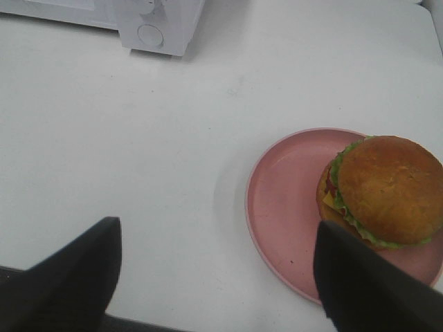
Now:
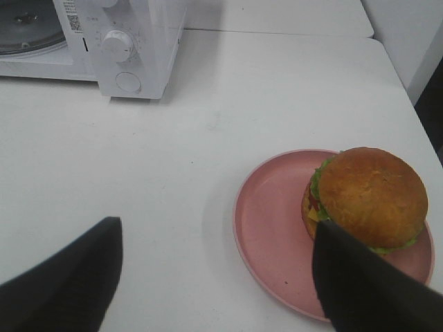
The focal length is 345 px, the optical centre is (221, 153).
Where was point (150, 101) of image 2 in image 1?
[172, 57]
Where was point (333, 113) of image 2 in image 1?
[365, 88]
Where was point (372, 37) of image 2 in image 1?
[419, 3]
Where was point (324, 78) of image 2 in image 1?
[360, 48]
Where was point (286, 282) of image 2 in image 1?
[291, 262]
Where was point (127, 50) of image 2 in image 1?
[152, 2]
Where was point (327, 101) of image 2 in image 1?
[360, 74]
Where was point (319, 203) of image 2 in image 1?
[336, 190]
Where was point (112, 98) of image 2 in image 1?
[132, 50]
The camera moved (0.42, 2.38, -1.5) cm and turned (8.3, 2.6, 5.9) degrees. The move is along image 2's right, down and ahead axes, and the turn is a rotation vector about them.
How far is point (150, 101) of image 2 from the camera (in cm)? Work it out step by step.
Match in image 1: (172, 57)
Lens distortion: small
Corrected for the turn = (172, 57) rotated by (-8.3, -2.6, -5.9) degrees = (151, 115)
Shift in y = 115 - 101 = 14 px
Pixels from centre = 115 - 153 = -38 px
Depth = (focal length × move down - pixels from centre × move ahead) / shift = (345 × 2.38 - (-38) × (-1.5)) / 14 = (821.1 - 57) / 14 = 764.1 / 14 = 54.6 cm
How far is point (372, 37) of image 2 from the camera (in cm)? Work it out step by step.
Match in image 1: (419, 3)
Lens distortion: small
Corrected for the turn = (419, 3) rotated by (-8.3, -2.6, -5.9) degrees = (376, 45)
Shift in y = 45 - 37 = 8 px, too small to triangulate
Depth by eye ≈ 70.4 cm
